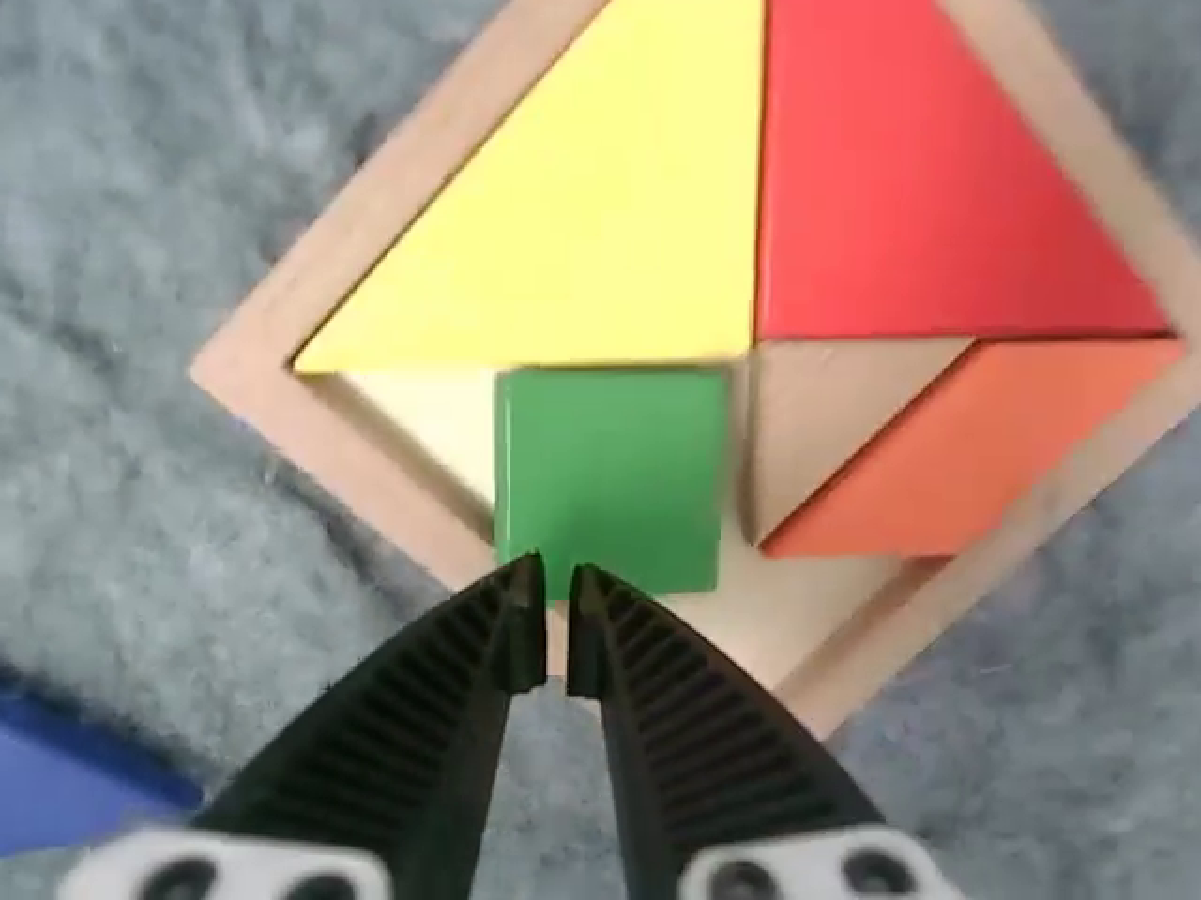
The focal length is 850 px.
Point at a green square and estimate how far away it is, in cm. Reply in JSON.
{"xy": [612, 471], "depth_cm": 13.5}
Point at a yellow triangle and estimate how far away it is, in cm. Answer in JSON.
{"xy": [580, 207], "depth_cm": 12.4}
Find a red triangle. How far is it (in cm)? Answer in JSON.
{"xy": [911, 180], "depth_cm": 12.6}
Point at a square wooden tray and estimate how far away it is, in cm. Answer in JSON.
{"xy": [319, 428], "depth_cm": 13.2}
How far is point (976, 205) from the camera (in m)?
0.13
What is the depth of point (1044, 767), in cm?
17.1
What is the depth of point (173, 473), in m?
0.14
